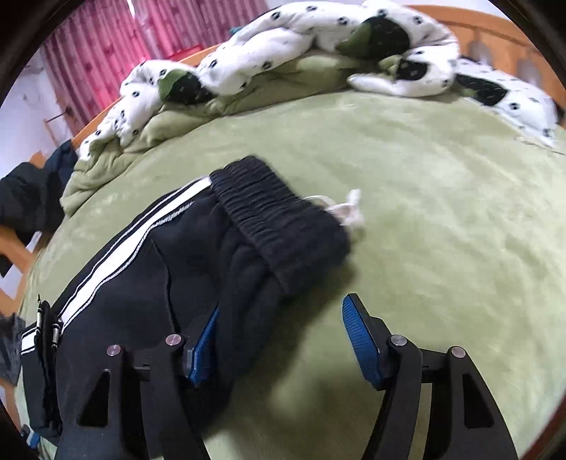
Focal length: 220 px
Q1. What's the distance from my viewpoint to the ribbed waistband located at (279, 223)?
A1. Around 5.0 in

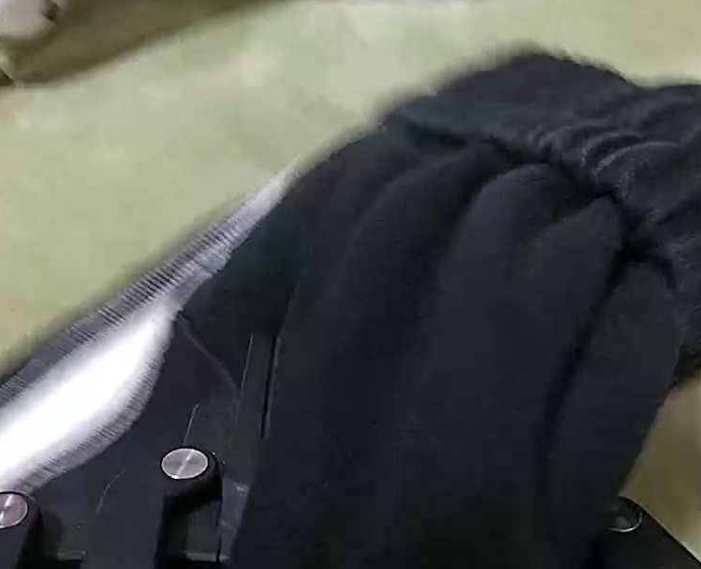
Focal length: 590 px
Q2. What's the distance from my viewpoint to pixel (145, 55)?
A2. Around 20.9 in

